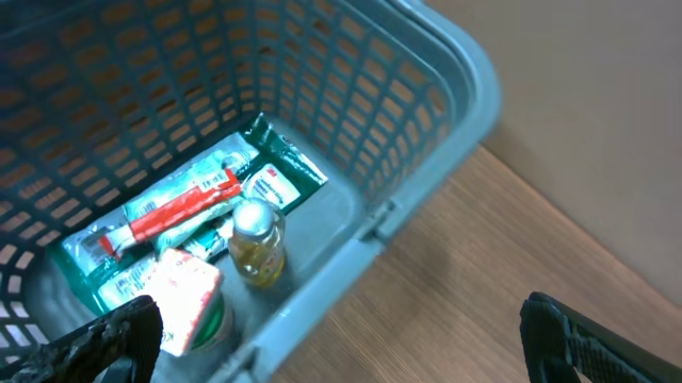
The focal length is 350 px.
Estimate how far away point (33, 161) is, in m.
0.303
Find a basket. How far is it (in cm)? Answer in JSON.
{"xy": [135, 79], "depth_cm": 32.4}
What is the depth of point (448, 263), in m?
0.485
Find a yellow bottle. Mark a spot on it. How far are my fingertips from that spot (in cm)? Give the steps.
Where the fingertips would meet: pixel (338, 315), depth ≈ 9.5 cm
Yellow bottle: pixel (257, 240), depth ≈ 27.4 cm
Ahead = object depth − fingertip depth = 27.4 − 9.5 = 17.9 cm
Right of the fingertips ≈ -6.6 cm
Down from the fingertips ≈ 0.4 cm
Distance = √(ahead² + right² + down²) = √(17.9² + (-6.6)² + 0.4²) = 19.1 cm
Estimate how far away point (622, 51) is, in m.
0.363
